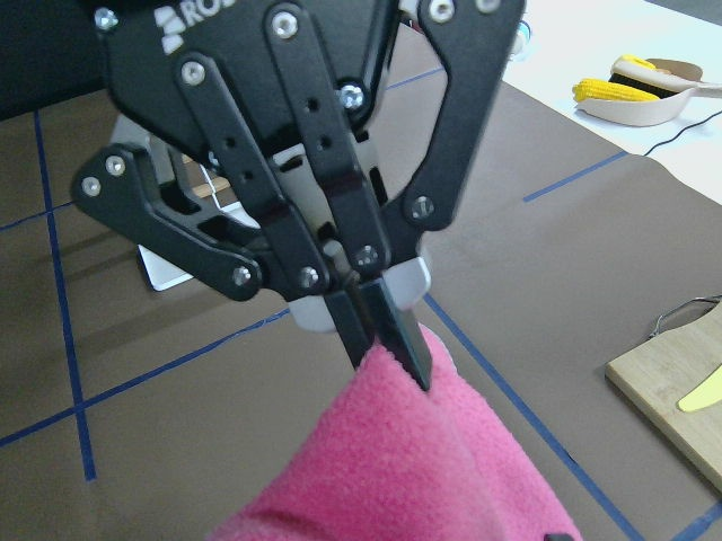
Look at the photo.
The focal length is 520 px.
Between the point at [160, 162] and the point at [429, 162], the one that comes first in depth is the point at [429, 162].
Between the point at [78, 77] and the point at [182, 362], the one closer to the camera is the point at [182, 362].
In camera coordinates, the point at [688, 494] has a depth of seventeen inches.
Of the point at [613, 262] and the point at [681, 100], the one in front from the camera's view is the point at [613, 262].
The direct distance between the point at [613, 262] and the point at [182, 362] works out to twenty inches.
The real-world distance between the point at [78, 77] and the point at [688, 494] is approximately forty-nine inches.
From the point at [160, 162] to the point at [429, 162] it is three inches.
